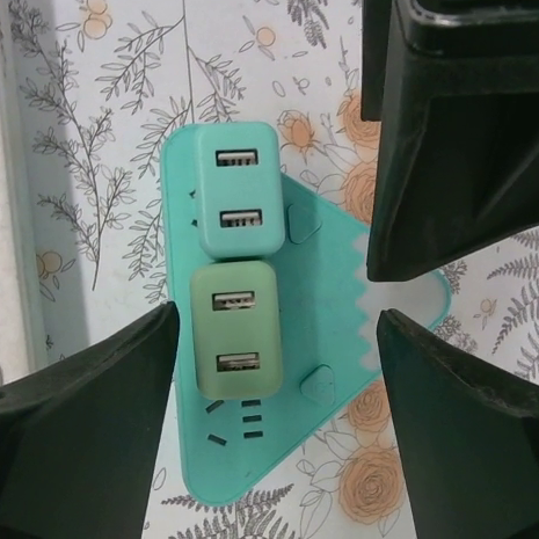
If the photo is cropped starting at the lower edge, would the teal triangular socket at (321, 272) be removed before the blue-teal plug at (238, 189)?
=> Yes
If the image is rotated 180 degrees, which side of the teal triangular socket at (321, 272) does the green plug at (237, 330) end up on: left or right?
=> Right
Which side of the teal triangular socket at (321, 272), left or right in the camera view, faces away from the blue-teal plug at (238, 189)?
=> Right
